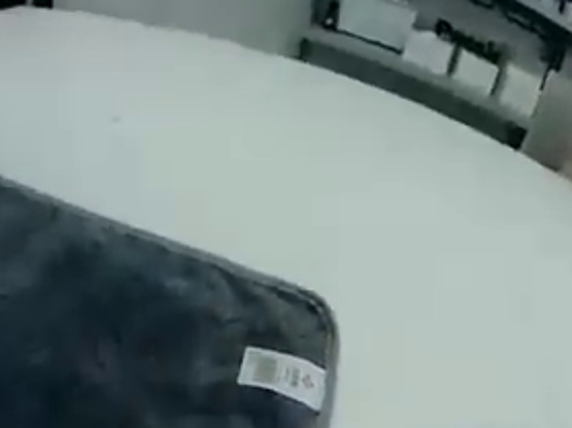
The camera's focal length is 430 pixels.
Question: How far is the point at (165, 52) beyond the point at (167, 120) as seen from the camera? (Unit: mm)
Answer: 277 millimeters.

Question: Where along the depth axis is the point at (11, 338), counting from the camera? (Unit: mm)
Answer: 199 millimeters.

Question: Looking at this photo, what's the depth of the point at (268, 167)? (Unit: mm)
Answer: 466 millimeters.

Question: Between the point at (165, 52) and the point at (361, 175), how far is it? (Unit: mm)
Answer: 488 millimeters.

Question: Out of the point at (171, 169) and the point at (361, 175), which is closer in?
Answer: The point at (171, 169).

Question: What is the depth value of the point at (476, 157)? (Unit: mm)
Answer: 784 millimeters.

